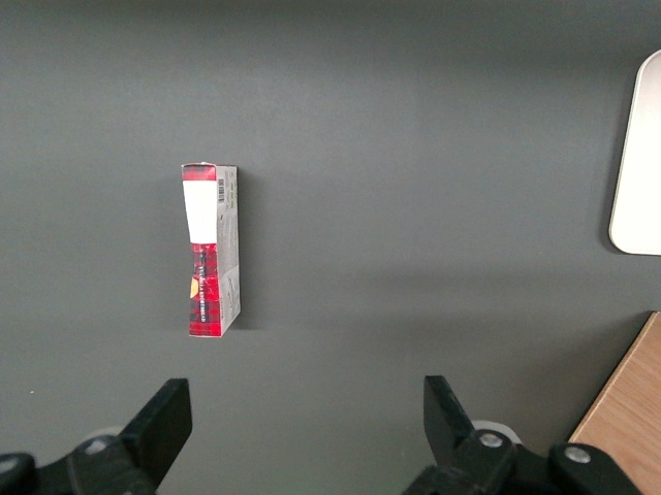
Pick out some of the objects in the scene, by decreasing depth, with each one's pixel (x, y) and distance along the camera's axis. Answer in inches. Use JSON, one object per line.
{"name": "wooden board", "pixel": [624, 421], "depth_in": 20.1}
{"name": "red and white box", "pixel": [210, 190], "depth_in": 17.0}

